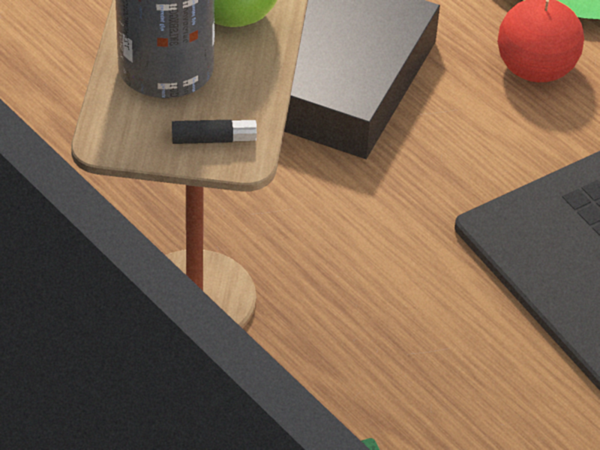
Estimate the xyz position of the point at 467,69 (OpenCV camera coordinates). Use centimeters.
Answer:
(14.0, -13.0, 166.3)

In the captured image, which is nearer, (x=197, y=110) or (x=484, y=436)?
(x=197, y=110)

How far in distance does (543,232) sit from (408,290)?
0.117 metres

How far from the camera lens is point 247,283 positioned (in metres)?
1.484

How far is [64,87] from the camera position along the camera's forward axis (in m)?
1.630

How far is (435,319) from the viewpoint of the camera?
1.479m

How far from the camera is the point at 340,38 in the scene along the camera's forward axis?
1619mm

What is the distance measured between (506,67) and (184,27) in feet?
1.629

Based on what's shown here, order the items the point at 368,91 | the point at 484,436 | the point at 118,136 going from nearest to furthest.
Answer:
the point at 118,136
the point at 484,436
the point at 368,91

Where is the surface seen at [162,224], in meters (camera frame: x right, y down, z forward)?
(-0.106, 0.000, 1.532)

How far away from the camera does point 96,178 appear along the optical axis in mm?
1563

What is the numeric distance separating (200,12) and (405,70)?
15.95 inches

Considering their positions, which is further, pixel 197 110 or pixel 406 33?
pixel 406 33

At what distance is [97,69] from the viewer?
1.299 metres

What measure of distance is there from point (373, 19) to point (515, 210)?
0.696 feet

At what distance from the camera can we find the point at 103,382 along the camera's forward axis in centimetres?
92.4

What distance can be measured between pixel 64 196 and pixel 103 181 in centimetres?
68.9

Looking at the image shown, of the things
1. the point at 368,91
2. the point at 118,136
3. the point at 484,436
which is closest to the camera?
the point at 118,136

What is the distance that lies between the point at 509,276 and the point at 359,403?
0.161 m

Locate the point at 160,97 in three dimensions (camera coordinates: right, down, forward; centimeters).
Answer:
(-8.9, -8.1, 127.8)

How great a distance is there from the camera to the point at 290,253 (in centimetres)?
151.7

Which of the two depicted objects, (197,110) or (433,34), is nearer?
(197,110)

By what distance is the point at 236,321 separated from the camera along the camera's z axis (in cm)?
146.0
